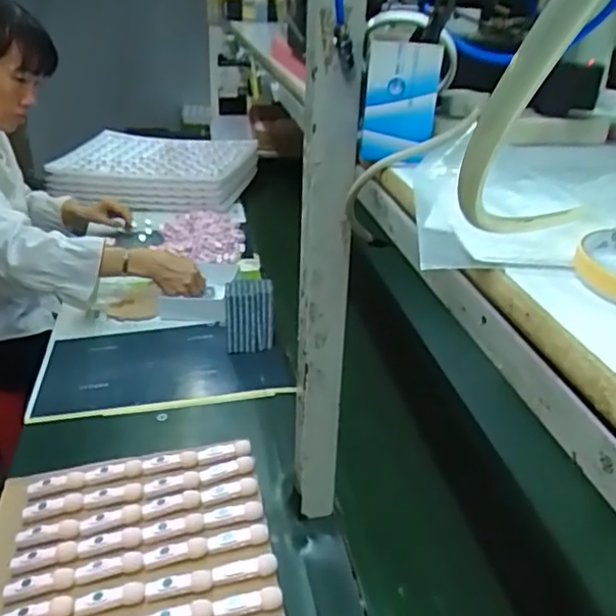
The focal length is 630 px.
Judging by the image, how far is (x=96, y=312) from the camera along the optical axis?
1.21m

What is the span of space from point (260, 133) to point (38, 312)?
90.4cm

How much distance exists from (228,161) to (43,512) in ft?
4.01

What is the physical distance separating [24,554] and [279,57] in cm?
78.4

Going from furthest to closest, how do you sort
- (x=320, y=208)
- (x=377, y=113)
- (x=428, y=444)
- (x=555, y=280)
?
(x=428, y=444), (x=320, y=208), (x=377, y=113), (x=555, y=280)

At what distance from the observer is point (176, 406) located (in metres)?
0.96

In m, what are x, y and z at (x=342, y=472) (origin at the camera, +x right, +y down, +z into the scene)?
(0.046, 0.222, 0.843)

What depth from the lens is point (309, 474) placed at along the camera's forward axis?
27.89 inches

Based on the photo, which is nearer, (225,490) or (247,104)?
(225,490)

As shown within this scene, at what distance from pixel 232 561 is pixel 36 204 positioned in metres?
1.27

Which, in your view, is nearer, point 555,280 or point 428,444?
point 555,280

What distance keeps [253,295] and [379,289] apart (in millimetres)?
246

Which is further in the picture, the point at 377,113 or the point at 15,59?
the point at 15,59

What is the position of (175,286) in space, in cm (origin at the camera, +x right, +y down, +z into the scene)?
(-24.3, -4.0, 114.9)

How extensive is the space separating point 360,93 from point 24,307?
3.841 feet

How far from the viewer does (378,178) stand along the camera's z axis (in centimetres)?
49.3

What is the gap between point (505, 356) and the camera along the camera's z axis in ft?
1.03

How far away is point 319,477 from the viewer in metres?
0.71

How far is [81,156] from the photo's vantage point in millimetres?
1871

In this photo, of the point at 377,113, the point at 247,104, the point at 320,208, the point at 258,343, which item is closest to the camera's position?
the point at 377,113

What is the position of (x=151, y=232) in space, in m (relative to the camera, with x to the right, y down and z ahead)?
(-0.388, -0.188, 1.549)

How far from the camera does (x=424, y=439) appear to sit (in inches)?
35.34

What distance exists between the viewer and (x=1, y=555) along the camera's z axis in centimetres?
66.3
